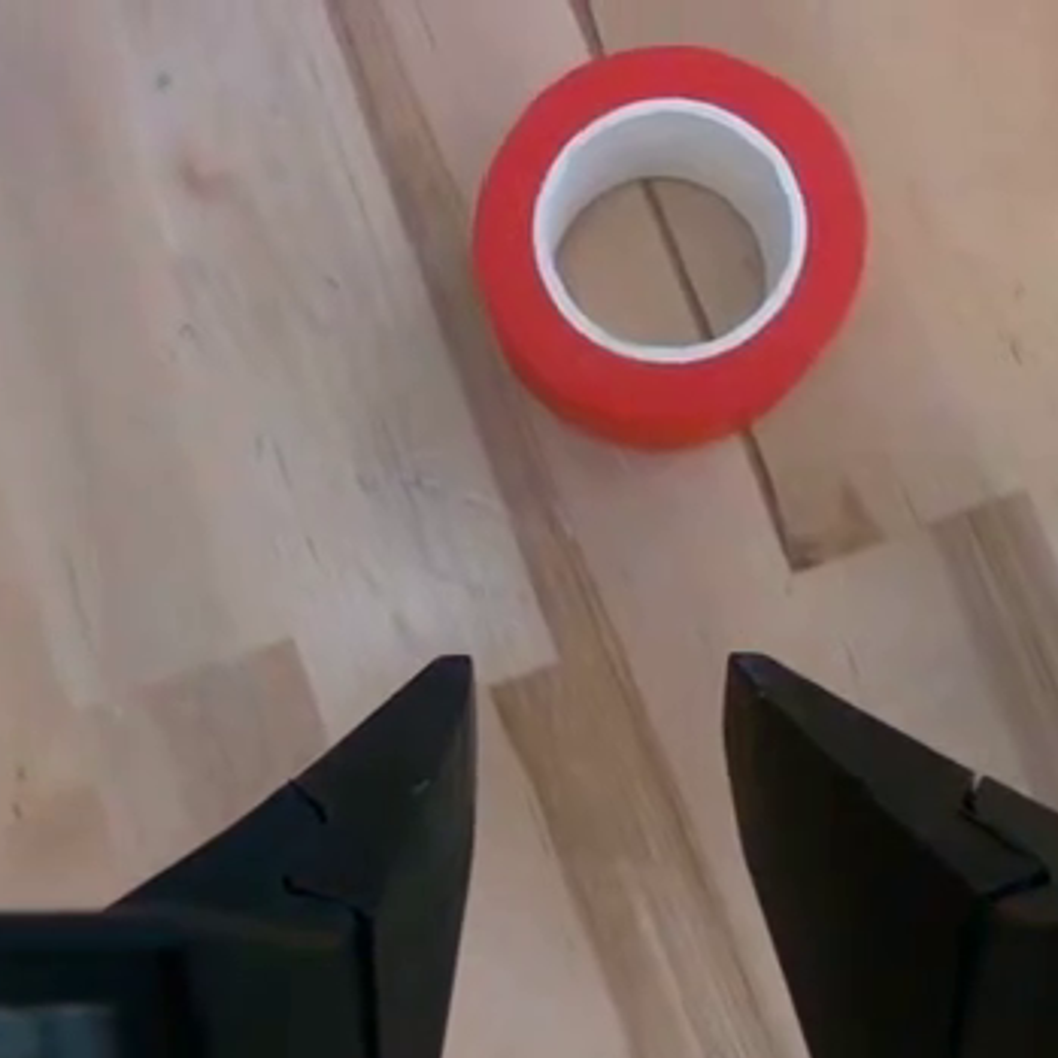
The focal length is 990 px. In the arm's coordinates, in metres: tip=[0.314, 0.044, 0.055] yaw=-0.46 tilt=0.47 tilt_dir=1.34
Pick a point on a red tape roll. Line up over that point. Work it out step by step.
Red tape roll: at (671, 244)
Going straight down, the gripper lands at: (631, 685)
Gap right in the picture ≈ 0.007 m
Gap up in the picture ≈ 0.080 m
Picture right, in the arm's axes = (cos(yaw), sin(yaw)) = (cos(-0.46), sin(-0.46)) = (0.896, -0.444)
Picture up, in the arm's axes = (-sin(yaw), cos(yaw)) = (0.444, 0.896)
Move = gap right × picture right + gap up × picture up = 0.007 × (0.896, -0.444) + 0.080 × (0.444, 0.896) = (0.042, 0.069) m
Target = tip + move = (0.314, 0.044) + (0.042, 0.069) = (0.356, 0.113) m
Length of the move = √(0.042² + 0.069²) = 0.081 m
Lined up before moving (within 0.02 m)? 0.081 ≥ 0.02, so no
